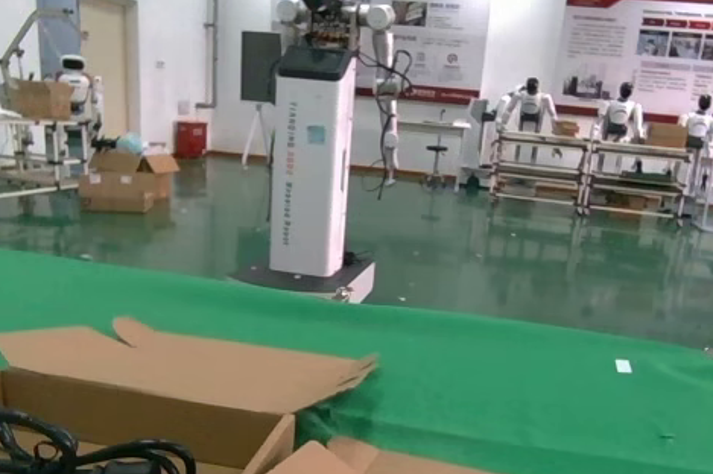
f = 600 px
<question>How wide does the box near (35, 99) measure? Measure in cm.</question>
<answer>28.5cm</answer>
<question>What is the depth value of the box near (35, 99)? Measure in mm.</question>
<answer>4547mm</answer>
